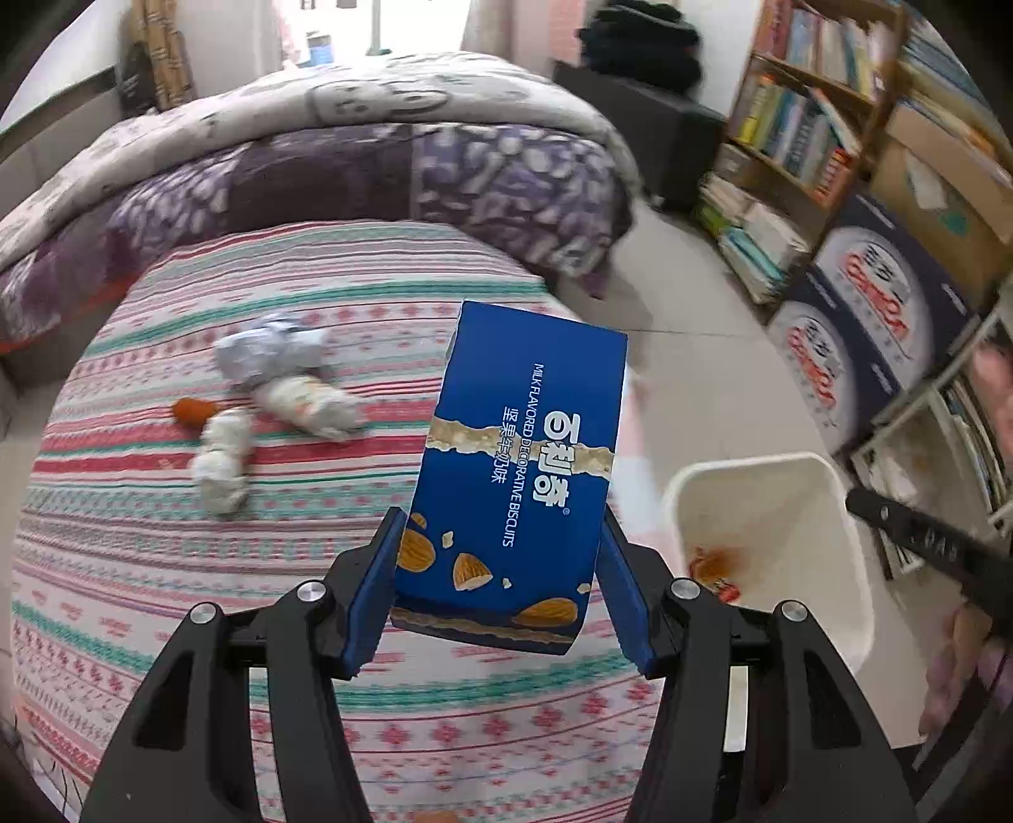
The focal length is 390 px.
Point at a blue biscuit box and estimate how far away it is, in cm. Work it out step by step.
Location: (508, 507)
Endpoints: (422, 462), (605, 498)
Apparent span = sqrt((605 - 422)**2 + (498 - 462)**2) = 187 px
Actual span ~ 5.2 cm
Distance from the camera = focal length * actual span / apparent span = 390 * 5.2 / 187 = 10.8 cm
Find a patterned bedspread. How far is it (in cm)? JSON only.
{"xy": [480, 732], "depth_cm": 16.5}
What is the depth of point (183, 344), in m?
0.284
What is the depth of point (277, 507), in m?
0.224
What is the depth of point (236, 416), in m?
0.220
